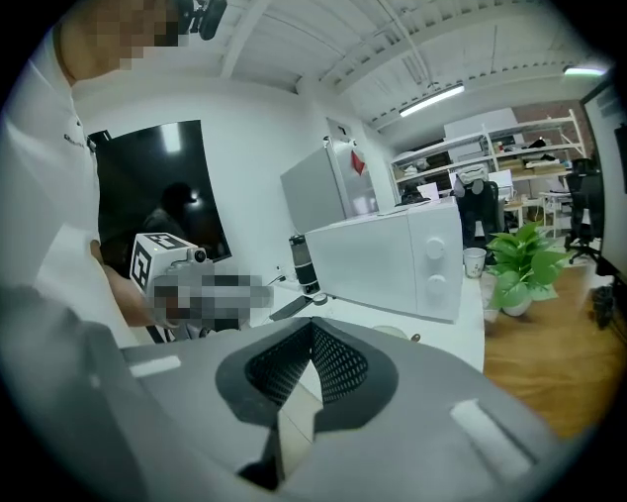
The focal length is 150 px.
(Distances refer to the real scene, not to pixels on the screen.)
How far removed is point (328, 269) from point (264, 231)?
76.3 centimetres

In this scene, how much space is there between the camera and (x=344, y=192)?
835 mm

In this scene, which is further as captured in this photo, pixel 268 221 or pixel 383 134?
pixel 383 134

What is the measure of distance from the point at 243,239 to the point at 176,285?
93.5 cm

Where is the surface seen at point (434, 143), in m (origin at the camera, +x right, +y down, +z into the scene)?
(3.331, -2.938, 2.862)

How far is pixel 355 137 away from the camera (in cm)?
167.8

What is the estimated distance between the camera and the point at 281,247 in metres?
1.193

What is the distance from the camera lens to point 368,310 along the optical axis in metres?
0.415

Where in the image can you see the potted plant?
(520, 259)

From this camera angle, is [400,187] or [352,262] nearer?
[352,262]

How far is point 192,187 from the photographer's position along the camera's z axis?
1.664 feet

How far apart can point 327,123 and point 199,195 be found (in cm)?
158.1

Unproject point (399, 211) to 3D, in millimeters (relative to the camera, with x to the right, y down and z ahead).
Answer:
(215, -99, 339)

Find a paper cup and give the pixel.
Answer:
(475, 259)

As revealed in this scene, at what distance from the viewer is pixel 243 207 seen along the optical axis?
1.005 meters

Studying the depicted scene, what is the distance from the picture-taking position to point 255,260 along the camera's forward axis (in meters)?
1.055

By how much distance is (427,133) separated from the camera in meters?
2.454

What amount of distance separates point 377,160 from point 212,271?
3.121m

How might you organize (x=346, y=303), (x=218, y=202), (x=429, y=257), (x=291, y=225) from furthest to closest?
(x=291, y=225) > (x=218, y=202) > (x=346, y=303) > (x=429, y=257)
